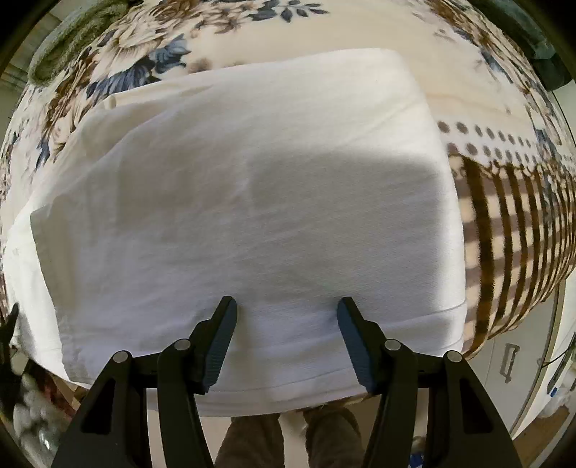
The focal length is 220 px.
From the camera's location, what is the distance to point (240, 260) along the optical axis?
11.5 cm

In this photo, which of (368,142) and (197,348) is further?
(368,142)

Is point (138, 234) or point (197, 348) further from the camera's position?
point (138, 234)

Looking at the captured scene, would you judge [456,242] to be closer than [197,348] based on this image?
No

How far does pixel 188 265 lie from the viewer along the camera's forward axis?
0.389 feet

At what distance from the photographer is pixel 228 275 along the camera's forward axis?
115 millimetres

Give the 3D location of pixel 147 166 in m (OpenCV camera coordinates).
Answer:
(-0.099, -0.055, 0.129)

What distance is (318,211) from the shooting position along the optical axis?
113 mm

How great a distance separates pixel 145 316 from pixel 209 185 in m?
0.096

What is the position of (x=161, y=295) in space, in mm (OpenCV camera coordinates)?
(-78, 33, 120)

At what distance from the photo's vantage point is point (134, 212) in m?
0.128

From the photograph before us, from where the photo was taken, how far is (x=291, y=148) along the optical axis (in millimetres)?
117

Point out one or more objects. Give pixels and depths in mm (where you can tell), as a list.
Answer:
- white pants (251, 201): 116 mm
- green towel (72, 39)

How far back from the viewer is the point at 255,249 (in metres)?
0.114

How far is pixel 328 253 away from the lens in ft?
0.359

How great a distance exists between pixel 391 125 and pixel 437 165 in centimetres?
3.7

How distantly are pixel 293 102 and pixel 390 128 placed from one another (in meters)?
0.063

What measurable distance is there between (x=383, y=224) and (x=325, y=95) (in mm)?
90
